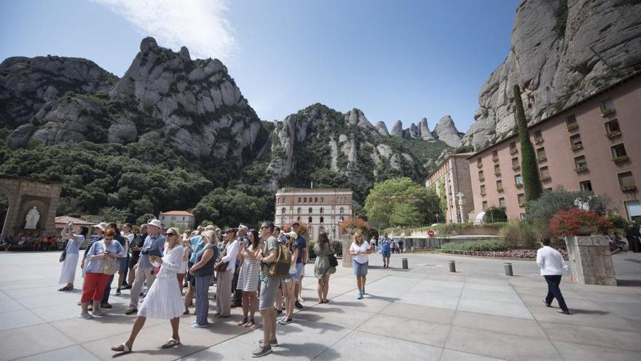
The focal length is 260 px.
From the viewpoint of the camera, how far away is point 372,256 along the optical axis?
2525 cm

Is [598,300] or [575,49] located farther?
[575,49]

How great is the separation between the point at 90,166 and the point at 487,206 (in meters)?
83.3

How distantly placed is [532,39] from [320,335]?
2621 inches

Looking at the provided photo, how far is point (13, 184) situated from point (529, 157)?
172ft

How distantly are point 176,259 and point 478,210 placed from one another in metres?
45.8

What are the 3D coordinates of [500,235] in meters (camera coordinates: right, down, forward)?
(16.62, 5.12, 23.84)

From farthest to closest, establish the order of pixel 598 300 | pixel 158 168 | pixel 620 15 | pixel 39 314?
pixel 158 168 → pixel 620 15 → pixel 598 300 → pixel 39 314

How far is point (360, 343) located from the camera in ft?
13.7

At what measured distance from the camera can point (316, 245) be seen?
698 cm

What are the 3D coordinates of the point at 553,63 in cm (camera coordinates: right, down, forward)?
(3930, -1962, 4338)

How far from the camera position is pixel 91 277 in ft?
17.8

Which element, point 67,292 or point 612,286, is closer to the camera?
point 67,292

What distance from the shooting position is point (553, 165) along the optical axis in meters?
31.0

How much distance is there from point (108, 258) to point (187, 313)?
2107 millimetres

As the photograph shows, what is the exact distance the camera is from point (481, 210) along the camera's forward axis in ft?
132

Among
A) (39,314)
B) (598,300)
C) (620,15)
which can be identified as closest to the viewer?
(39,314)

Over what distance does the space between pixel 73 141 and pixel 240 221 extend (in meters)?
48.5

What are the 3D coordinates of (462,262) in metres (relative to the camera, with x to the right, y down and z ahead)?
(9.35, 5.41, 16.92)

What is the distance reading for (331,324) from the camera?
5156 mm

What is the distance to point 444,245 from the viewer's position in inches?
1037

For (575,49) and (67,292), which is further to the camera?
(575,49)

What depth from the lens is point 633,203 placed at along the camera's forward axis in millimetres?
23781
